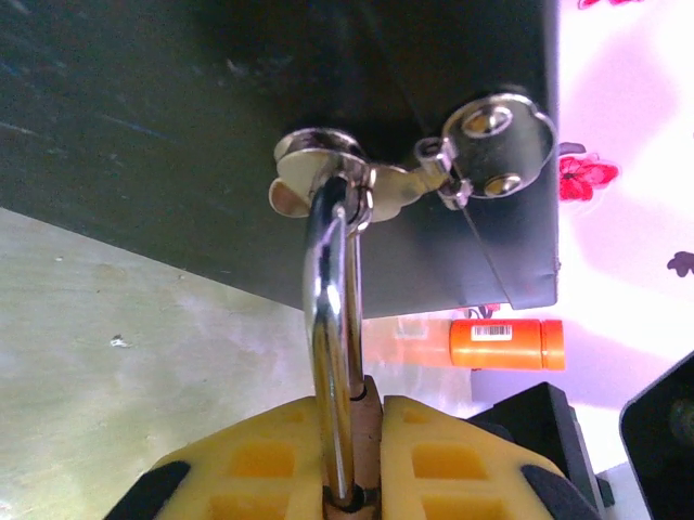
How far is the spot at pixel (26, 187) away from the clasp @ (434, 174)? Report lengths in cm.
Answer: roughly 7.7 centimeters
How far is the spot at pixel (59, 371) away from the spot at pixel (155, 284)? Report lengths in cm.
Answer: roughly 3.3 centimeters
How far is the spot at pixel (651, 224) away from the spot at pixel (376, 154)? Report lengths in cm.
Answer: roughly 63.0 centimeters
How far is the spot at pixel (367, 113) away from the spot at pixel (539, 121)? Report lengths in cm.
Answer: roughly 2.3 centimeters
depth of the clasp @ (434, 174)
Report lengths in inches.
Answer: roughly 2.6 inches
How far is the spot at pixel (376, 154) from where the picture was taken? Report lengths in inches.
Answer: roughly 2.5 inches
